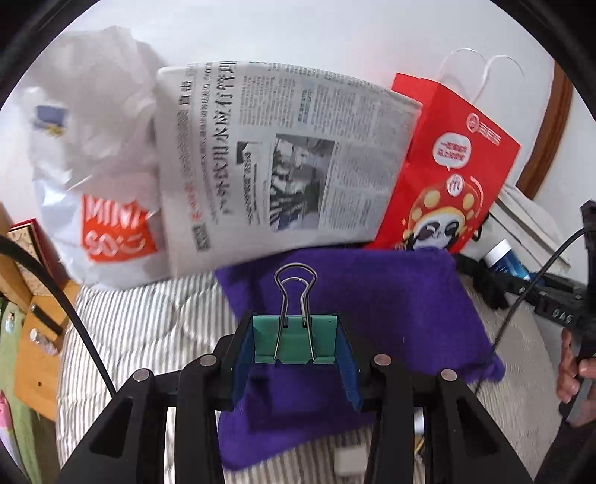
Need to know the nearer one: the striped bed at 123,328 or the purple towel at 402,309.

striped bed

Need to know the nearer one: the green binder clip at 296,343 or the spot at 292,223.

green binder clip at 296,343

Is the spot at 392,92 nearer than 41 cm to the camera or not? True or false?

true

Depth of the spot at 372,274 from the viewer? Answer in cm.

30.8

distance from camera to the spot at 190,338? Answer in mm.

222

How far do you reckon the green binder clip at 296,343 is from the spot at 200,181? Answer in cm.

14.9

